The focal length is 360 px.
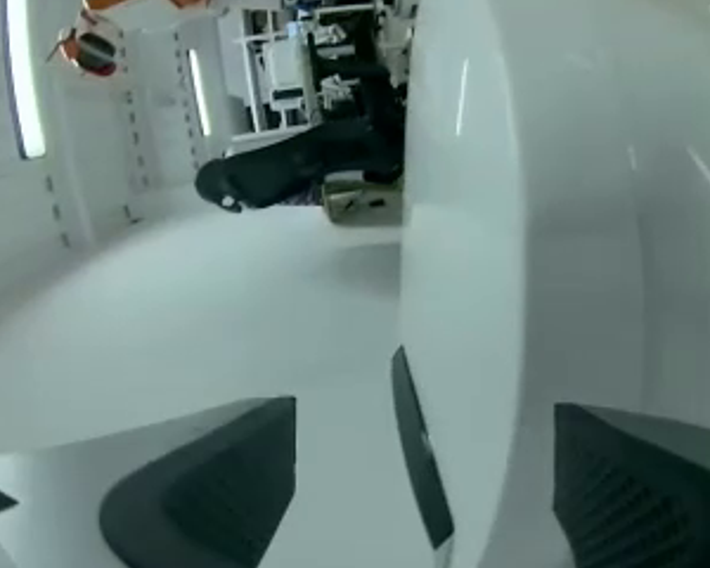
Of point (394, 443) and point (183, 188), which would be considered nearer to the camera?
point (394, 443)

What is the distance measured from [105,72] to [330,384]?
132.2 centimetres

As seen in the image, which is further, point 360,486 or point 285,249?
point 285,249

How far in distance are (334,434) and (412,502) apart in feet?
0.72

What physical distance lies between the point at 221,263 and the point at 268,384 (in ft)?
3.38

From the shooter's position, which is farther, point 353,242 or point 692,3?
point 353,242

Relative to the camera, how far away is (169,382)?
3.087ft

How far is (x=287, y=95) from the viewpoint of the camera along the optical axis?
205.0 cm

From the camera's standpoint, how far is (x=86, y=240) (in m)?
2.54

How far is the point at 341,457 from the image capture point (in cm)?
64.4

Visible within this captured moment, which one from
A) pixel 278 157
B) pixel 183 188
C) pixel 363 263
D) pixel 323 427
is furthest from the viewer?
pixel 183 188

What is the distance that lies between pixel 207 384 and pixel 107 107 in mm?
3507

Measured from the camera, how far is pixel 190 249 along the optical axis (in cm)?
204.6

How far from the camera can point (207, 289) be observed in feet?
4.81

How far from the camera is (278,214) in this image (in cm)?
252.4

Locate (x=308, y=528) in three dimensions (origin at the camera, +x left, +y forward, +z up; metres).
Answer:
(0.083, 0.527, -0.387)

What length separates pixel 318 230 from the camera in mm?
1959

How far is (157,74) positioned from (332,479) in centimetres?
485.0

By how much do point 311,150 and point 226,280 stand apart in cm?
68.0

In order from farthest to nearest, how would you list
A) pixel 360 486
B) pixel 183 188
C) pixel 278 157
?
1. pixel 183 188
2. pixel 278 157
3. pixel 360 486

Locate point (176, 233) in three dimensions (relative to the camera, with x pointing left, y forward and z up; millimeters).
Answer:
(1314, 2535, 342)

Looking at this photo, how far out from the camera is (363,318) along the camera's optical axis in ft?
3.50

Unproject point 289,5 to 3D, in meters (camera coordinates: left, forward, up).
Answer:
(0.292, 1.138, 1.050)
